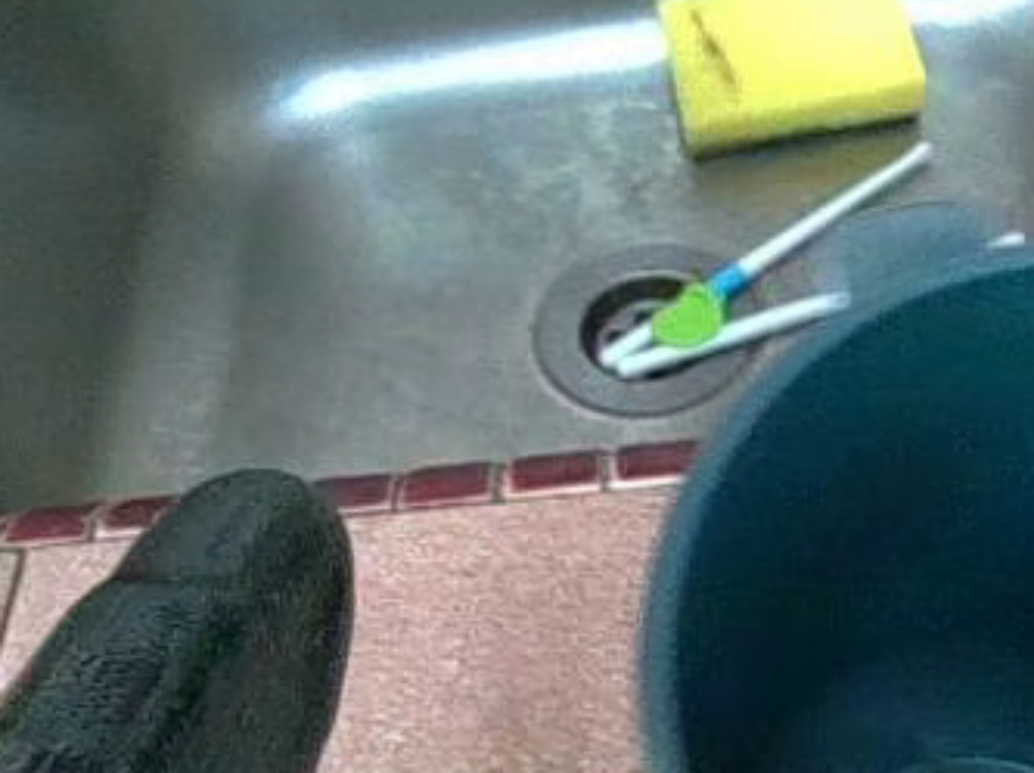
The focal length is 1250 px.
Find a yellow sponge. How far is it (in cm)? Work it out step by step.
Pixel: (790, 51)
Opposite edges: (675, 75), (909, 28)
Span in pixels = √((909 − 675)² + (75 − 28)²) = 239 px
Actual span ≈ 9.4 cm
Distance from the camera = focal length × actual span / span in pixels = 1250 × 9.4 / 239 = 49.2 cm
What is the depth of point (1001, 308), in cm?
12.2
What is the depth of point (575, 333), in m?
0.462
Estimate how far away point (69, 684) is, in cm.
6.9
